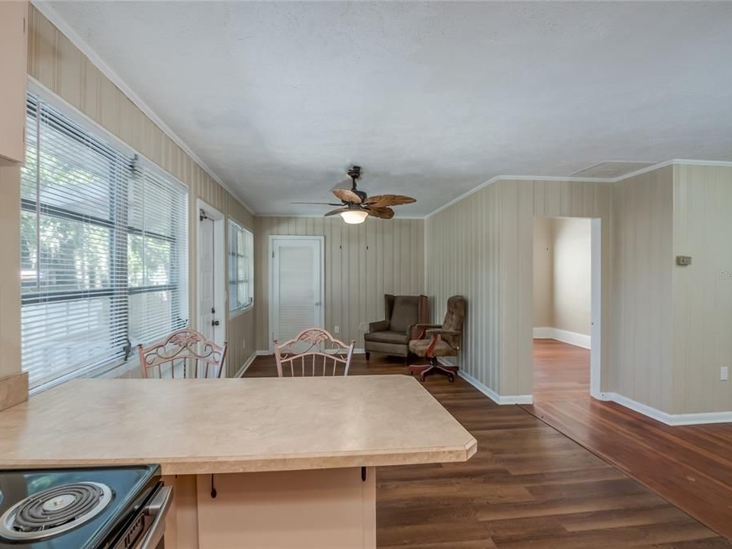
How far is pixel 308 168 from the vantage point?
137 inches

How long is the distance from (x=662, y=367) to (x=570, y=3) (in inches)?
138

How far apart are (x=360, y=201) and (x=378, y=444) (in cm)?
265

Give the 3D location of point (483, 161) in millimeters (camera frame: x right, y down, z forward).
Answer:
(1118, -1086, 3347)

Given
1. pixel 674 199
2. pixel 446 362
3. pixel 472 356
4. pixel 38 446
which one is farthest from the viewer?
pixel 446 362

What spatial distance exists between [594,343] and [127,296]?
15.1ft

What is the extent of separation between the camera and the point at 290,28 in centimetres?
149

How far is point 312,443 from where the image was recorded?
952 mm

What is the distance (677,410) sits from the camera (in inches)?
133

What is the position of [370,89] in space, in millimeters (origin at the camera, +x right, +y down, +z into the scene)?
(23, -1066, 1985)

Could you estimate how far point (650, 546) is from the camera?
1.87 meters

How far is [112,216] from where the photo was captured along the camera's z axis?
73.4 inches

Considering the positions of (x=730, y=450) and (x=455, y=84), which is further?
(x=730, y=450)

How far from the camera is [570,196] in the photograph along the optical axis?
399 cm

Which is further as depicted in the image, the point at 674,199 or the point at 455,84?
the point at 674,199

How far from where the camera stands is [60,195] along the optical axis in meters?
1.48

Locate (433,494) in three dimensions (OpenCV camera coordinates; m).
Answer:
(0.43, 1.43, 2.26)

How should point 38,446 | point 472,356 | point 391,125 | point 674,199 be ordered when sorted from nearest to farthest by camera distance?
point 38,446 → point 391,125 → point 674,199 → point 472,356

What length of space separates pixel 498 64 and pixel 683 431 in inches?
143

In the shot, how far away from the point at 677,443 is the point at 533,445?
1226 millimetres

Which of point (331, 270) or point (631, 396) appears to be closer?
point (631, 396)

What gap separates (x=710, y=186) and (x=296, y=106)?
13.0 ft

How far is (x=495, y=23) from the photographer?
4.88ft
